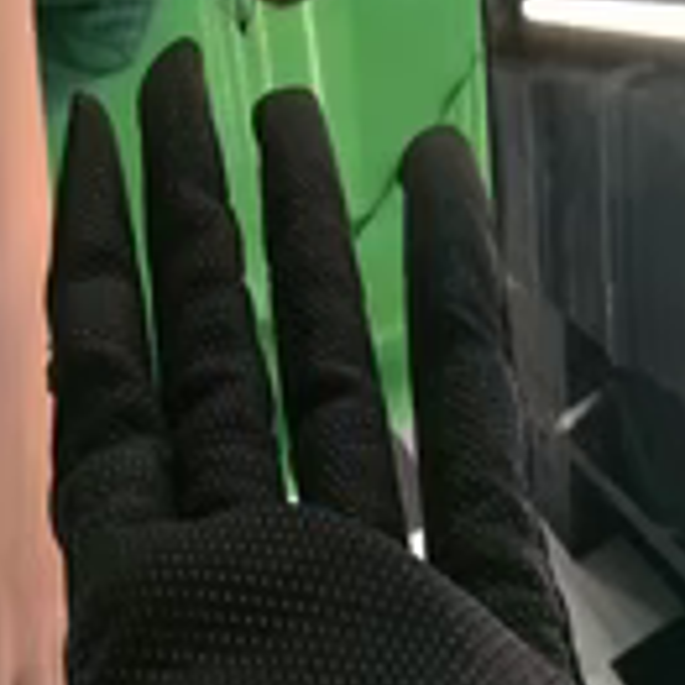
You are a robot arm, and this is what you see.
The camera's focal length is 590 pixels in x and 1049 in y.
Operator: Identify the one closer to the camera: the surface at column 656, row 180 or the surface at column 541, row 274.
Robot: the surface at column 656, row 180
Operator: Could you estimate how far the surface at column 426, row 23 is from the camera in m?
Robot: approximately 1.37 meters
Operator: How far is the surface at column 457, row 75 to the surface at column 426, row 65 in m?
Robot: approximately 0.08 meters
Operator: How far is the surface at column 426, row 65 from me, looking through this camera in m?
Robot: approximately 1.39 meters
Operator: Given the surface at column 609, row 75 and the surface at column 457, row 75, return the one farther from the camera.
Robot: the surface at column 609, row 75
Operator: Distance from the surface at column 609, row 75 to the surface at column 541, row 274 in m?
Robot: approximately 0.60 meters
